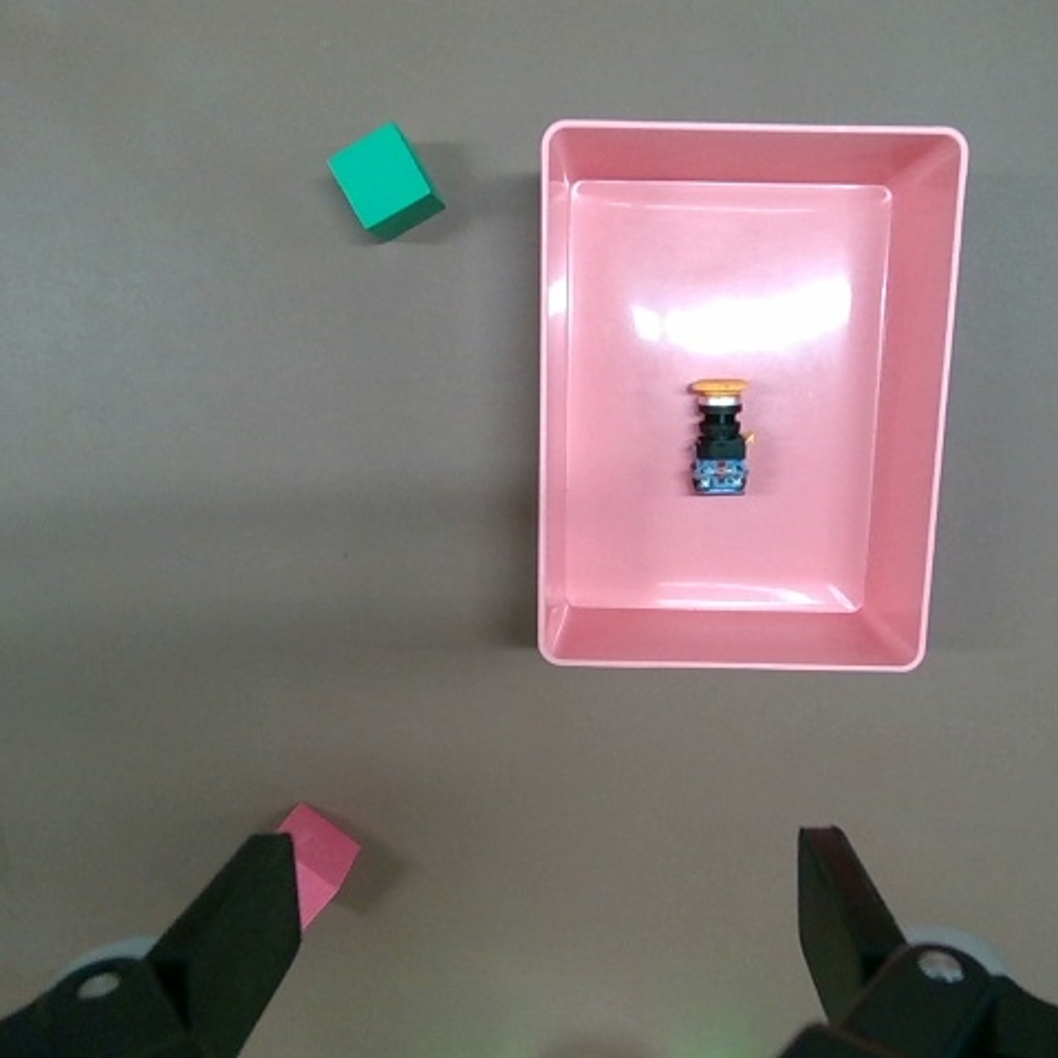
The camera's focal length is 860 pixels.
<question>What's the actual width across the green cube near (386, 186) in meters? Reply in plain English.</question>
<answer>I'd put it at 0.050m.</answer>
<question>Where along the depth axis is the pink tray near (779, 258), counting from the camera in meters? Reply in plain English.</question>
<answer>That's 0.580m.</answer>
